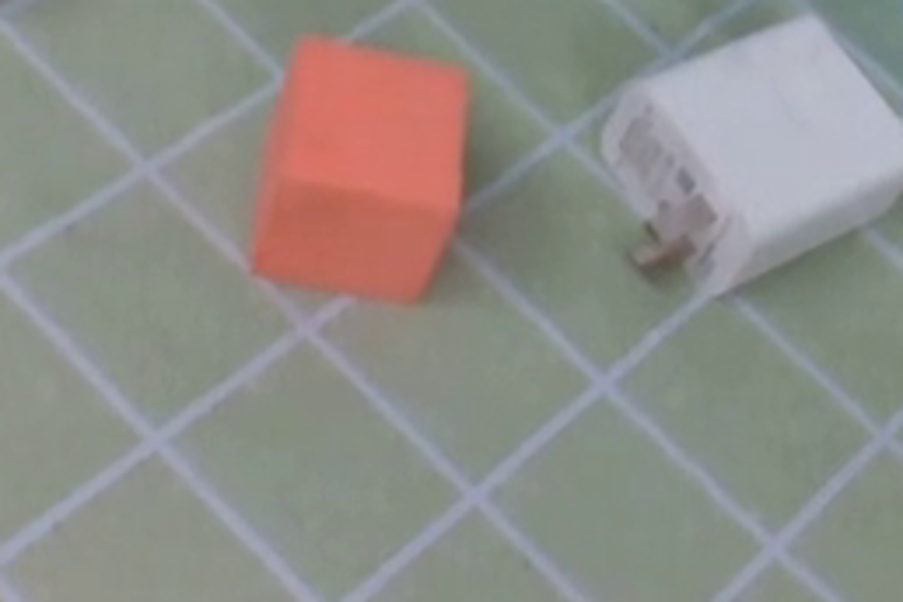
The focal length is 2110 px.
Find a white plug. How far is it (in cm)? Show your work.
Location: (754, 152)
Opposite edges: (634, 211), (872, 92)
Size in the image = sqrt((872 - 634)^2 + (211 - 92)^2) = 266 px
Actual size ≈ 6.1 cm
Distance = focal length * actual size / size in the image = 2110 * 6.1 / 266 = 48.4 cm
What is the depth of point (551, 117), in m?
0.495
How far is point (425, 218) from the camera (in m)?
0.424
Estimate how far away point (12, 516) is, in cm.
40.1
